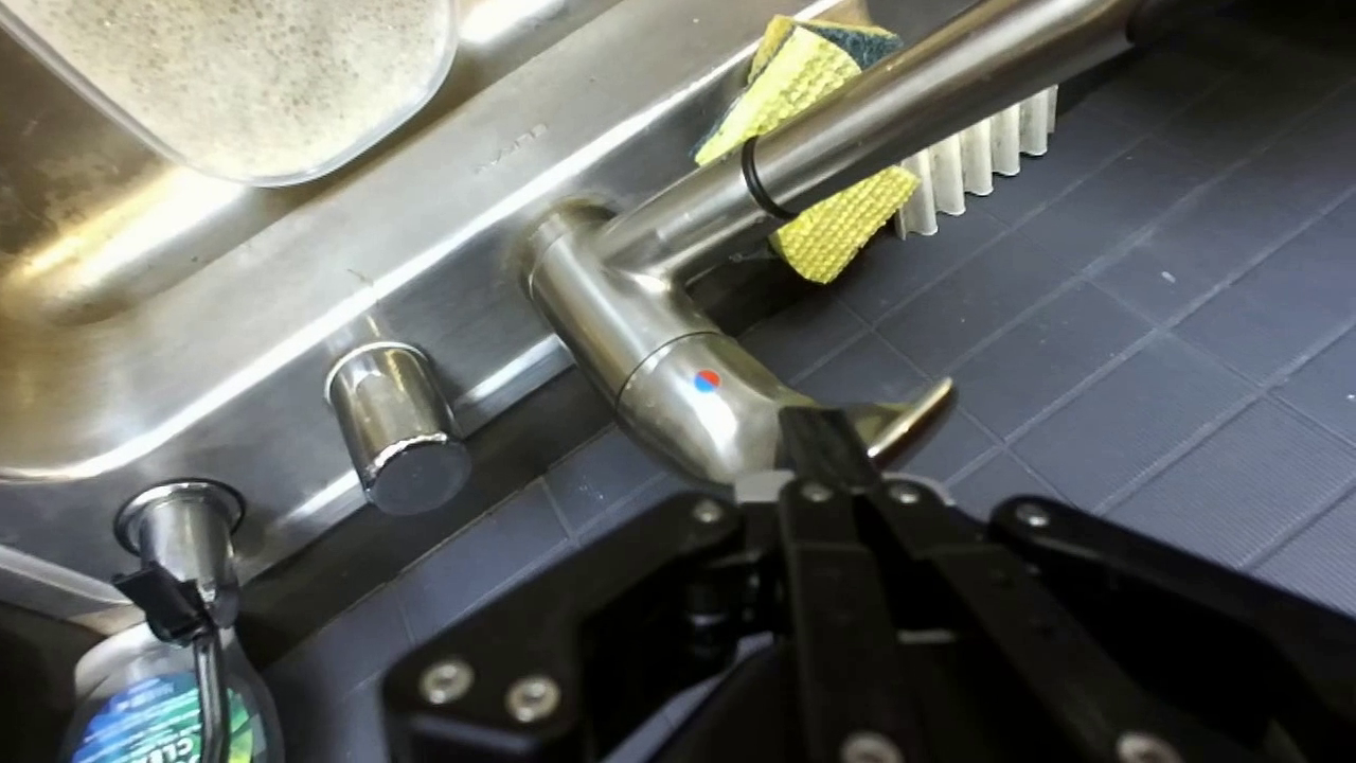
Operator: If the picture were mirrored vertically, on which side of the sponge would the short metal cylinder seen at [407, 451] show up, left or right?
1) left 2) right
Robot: 1
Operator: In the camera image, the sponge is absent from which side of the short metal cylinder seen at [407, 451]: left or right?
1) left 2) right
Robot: 1
